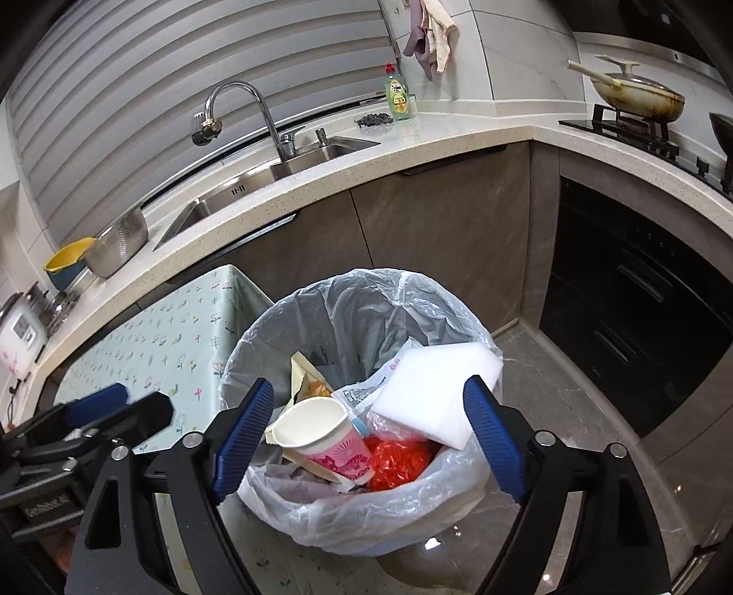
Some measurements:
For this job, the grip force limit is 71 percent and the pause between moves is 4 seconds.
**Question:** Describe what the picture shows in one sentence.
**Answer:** A gripper is held over a bag-lined bin containing a paper cup, a white block and other rubbish, with a sink and a stove behind it.

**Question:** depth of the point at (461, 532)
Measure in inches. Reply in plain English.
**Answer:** Roughly 23.6 inches from the viewpoint.

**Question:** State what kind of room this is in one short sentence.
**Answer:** This is a kitchen.

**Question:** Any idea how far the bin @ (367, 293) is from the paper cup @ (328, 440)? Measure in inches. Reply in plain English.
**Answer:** Approximately 6.7 inches.

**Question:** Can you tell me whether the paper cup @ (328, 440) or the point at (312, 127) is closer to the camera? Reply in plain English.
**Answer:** The paper cup @ (328, 440) is in front.

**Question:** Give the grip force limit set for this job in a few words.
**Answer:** 71 percent

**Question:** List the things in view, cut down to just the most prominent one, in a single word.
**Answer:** Bin

